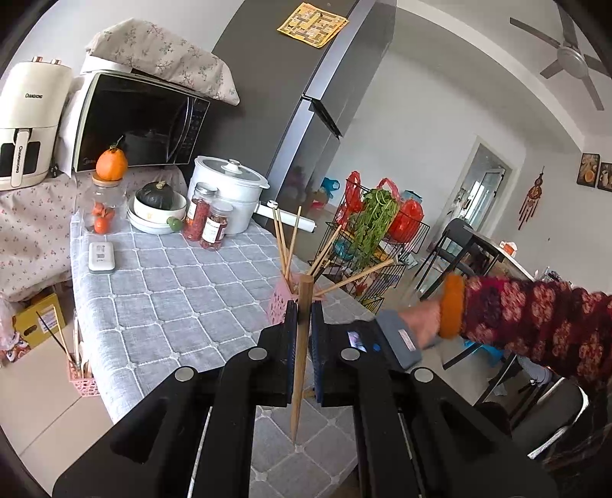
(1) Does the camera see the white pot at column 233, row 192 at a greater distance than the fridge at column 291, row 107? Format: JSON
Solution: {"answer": false}
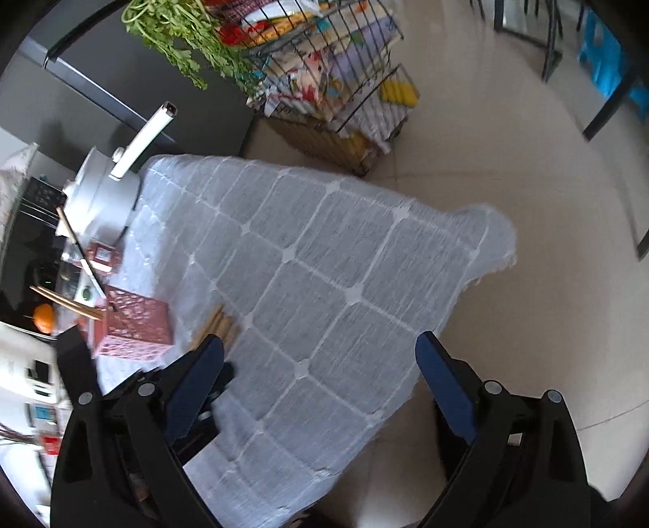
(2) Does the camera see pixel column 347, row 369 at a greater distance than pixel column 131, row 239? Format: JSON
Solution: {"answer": false}
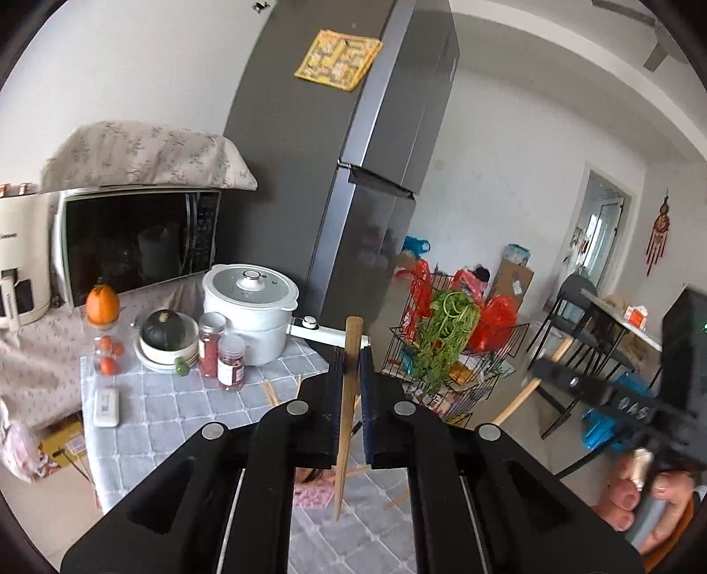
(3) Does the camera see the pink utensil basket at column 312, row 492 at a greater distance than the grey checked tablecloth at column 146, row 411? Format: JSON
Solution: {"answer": false}
